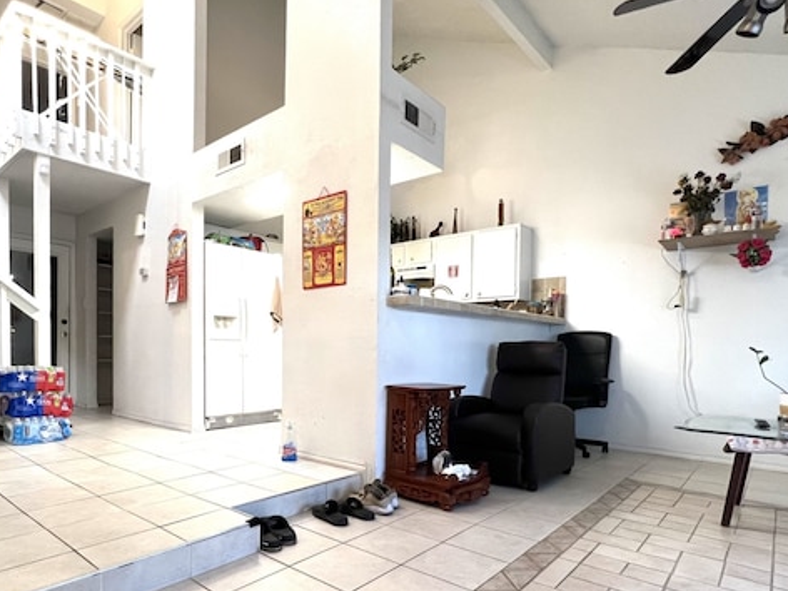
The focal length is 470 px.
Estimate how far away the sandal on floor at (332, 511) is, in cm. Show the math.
Opposite edges: (311, 507), (348, 524)
Actual size ≈ 21.8 cm
Size in the image = √((348 - 311)² + (524 - 507)²) = 41 px
Depth = focal length · actual size / size in the image = 470 · 21.8 / 41 = 249.9 cm
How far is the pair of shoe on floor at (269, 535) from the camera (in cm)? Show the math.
Opposite edges: (249, 525), (291, 525)
Actual size ≈ 20.0 cm
Size in the image = 291 - 249 = 42 px
Depth = focal length · actual size / size in the image = 470 · 20.0 / 42 = 223.8 cm
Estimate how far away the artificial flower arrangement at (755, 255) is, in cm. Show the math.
Opposite edges: (732, 255), (772, 255)
Actual size ≈ 32.4 cm
Size in the image = 772 - 732 = 40 px
Depth = focal length · actual size / size in the image = 470 · 32.4 / 40 = 380.7 cm
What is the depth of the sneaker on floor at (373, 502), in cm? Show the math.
Opposite edges: (353, 496), (395, 492)
Actual size ≈ 23.7 cm
Size in the image = √((395 - 353)² + (496 - 492)²) = 42 px
Depth = focal length · actual size / size in the image = 470 · 23.7 / 42 = 265.2 cm
